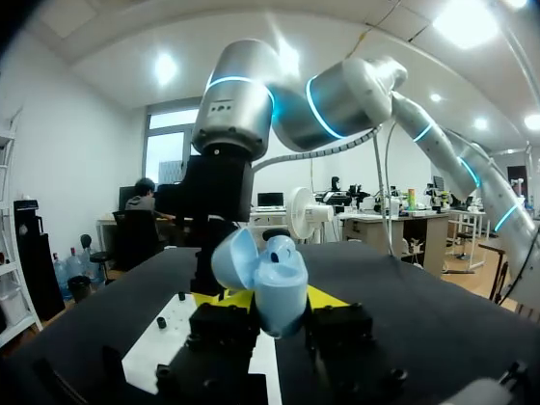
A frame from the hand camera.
Q: Depth estimate for the spot at pixel <439, 196>, please. Report lengths in feet. Roughly is fine.
A: 4
Q: Give the depth of the spot at pixel <166, 155> relative to the camera. Report lengths in feet. Roughly is fine.
A: 9
Q: The spot at pixel <344, 158> is how far from the spot at pixel <324, 161> in feet? Roughly is fine.
A: 1
Q: What is the depth value of the spot at pixel <324, 161> in feet? Roughly is fine.
A: 9
Q: How far does the spot at pixel <344, 158> lie from the point of view of this shot in feet? Roughly is fine.
A: 9
Q: Need depth of the spot at pixel <364, 212> from the camera. Report lengths in feet. Roughly is fine.
A: 6
Q: Can you estimate how far the spot at pixel <439, 196> is from the open case seen at <269, 282> in feet? Roughly is fine.
A: 6
